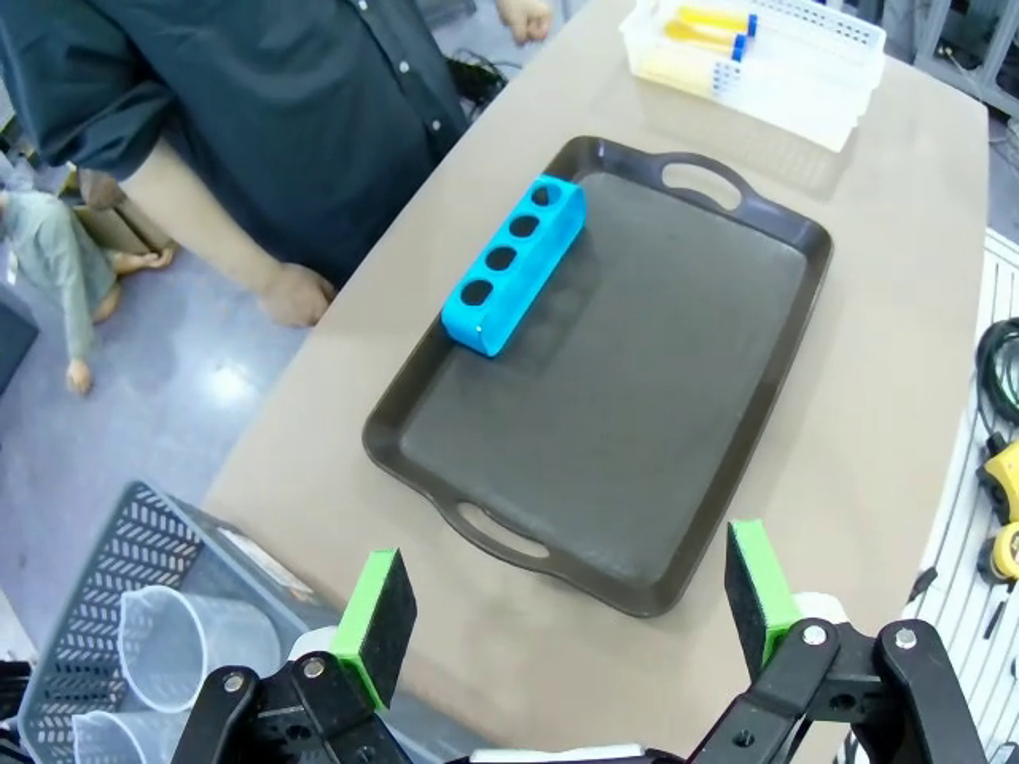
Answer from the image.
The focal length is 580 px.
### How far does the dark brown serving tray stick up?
2.3cm.

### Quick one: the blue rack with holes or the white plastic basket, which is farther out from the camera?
The white plastic basket.

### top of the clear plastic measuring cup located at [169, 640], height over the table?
12.2cm.

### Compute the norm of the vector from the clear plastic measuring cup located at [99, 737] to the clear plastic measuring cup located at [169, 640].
12.5cm.

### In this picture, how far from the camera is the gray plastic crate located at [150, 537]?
41.8cm.

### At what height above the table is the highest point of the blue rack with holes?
6.2cm.

